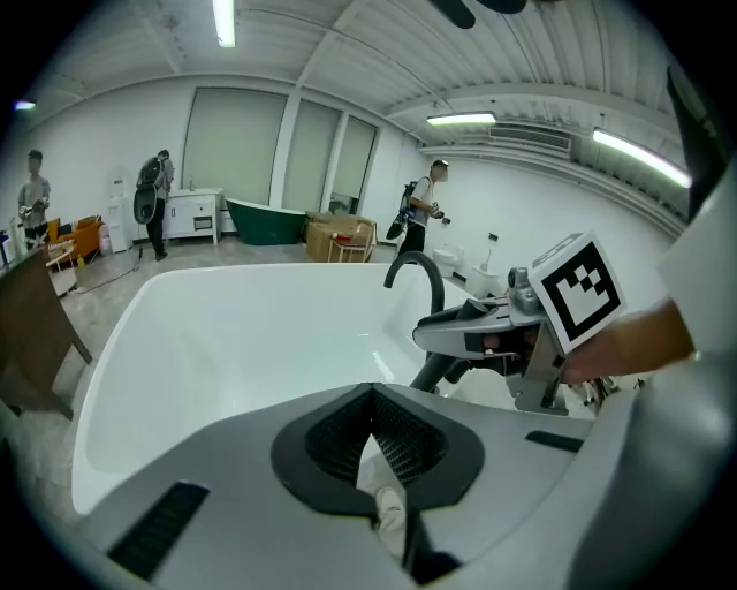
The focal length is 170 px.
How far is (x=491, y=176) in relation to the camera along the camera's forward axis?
256.3cm

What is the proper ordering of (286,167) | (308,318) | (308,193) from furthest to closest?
(308,193) → (286,167) → (308,318)

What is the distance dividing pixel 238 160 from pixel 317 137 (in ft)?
4.68

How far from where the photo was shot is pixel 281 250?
96.00 inches

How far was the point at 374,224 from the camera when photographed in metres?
2.28

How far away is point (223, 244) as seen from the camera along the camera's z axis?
2.16 metres

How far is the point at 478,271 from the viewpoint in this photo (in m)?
2.50

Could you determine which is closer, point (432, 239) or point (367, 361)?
point (367, 361)

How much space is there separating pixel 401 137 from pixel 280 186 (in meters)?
2.75

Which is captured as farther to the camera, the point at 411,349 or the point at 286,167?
the point at 286,167

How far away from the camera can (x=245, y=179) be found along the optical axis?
2.27 m

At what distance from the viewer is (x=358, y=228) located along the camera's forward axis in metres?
2.21

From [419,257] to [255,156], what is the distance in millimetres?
3499

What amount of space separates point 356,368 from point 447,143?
4.70 m

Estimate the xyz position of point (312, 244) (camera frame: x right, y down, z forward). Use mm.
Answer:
(-789, -721, 2351)

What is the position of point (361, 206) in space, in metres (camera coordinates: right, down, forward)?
(-0.162, -1.954, 3.576)

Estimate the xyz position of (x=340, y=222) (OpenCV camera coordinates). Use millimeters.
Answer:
(-424, -1099, 2495)

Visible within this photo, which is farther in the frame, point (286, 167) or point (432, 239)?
point (432, 239)

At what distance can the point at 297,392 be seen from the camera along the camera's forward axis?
72.0cm

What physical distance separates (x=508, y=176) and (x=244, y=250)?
4.61m

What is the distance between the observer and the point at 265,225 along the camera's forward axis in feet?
7.43

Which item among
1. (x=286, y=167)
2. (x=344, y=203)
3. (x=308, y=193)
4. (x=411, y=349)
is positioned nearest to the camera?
(x=411, y=349)

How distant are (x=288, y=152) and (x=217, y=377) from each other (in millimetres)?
3453
